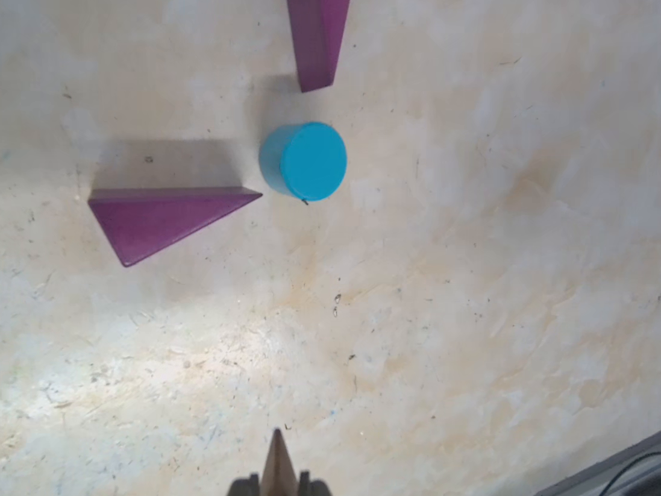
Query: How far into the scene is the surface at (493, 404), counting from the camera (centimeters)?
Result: 30.6 centimeters
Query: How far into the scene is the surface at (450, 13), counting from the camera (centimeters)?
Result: 21.2 centimeters
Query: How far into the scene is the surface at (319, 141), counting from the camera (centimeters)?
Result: 16.0 centimeters
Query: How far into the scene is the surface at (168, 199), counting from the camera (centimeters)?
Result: 13.9 centimeters
